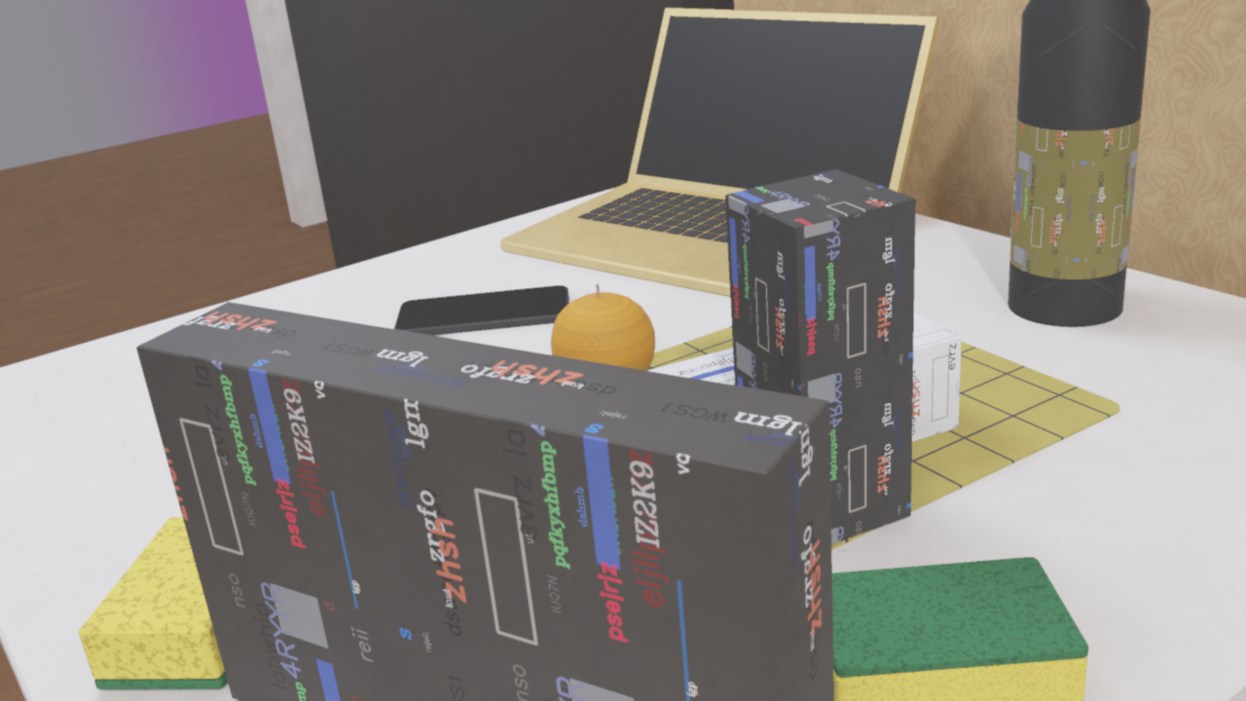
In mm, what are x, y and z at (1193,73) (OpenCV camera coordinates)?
(473, -229, 999)

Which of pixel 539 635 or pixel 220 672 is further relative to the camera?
pixel 220 672

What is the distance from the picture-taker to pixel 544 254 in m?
1.175

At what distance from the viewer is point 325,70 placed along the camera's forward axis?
6.425 ft

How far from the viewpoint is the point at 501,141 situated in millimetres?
2011

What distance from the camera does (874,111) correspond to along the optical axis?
1.189 m

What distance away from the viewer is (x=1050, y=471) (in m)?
0.746

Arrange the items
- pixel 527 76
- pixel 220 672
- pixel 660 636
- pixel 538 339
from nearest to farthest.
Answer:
pixel 660 636 < pixel 220 672 < pixel 538 339 < pixel 527 76

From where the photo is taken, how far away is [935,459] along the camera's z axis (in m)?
0.768

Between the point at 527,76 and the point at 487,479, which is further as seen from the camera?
the point at 527,76

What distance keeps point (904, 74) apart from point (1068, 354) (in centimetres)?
39.5

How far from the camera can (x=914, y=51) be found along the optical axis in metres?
1.171

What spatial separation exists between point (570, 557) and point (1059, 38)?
0.603 m

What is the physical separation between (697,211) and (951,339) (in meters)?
0.502

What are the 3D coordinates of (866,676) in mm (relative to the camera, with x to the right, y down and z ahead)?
(110, 147, 543)

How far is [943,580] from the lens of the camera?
591 millimetres

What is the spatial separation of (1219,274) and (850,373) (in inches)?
21.73
